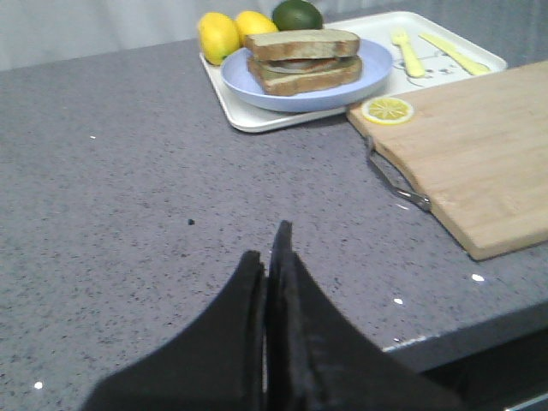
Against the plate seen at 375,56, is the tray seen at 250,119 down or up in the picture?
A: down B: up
A
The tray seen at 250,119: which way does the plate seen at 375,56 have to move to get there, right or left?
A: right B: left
B
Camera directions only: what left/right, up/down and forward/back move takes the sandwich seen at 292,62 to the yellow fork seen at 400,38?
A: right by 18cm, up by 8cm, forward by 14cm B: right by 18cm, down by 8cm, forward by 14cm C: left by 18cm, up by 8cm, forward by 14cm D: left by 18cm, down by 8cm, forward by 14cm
A
